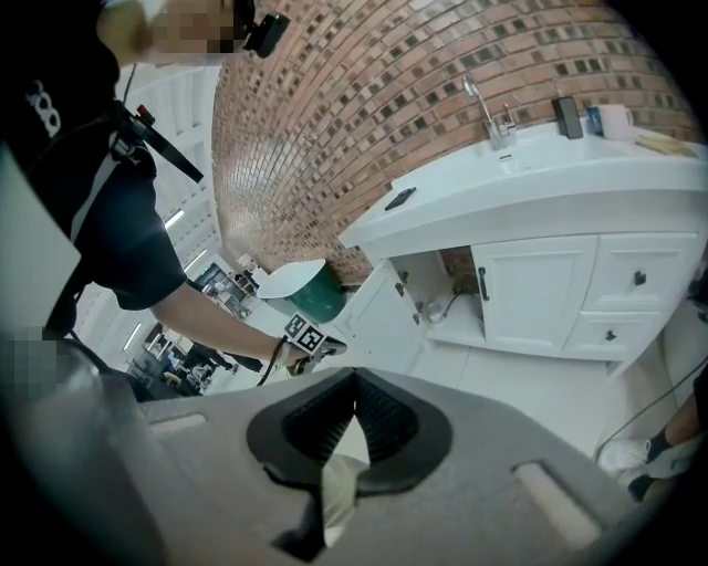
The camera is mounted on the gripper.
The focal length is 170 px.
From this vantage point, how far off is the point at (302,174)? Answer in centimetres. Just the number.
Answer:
103.2
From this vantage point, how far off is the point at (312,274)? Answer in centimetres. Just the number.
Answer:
153.9
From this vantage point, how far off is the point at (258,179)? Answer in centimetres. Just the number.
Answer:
132.6
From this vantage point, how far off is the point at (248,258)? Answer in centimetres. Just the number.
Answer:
326.1
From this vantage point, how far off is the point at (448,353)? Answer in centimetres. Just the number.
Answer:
79.8
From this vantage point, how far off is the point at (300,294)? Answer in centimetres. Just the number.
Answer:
146.6
